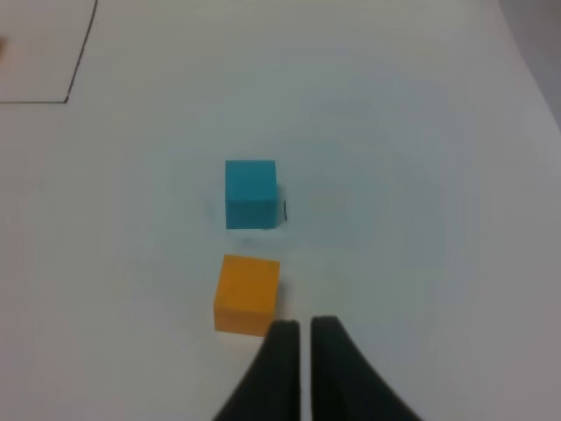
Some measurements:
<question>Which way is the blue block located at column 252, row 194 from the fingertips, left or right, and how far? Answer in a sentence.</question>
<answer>Measured left/right from the fingertips, the blue block located at column 252, row 194 sits 1.0 in left.</answer>
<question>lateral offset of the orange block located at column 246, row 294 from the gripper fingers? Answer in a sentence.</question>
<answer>The lateral shift required before the jaws line up with the orange block located at column 246, row 294 is 1.0 in left.</answer>
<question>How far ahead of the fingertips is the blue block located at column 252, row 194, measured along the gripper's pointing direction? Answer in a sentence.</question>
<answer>Ignoring sideways offset, the blue block located at column 252, row 194 is ahead of the fingertips along the approach axis by 11.1 in.</answer>
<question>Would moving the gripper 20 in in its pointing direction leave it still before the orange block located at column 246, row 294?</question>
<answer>no</answer>
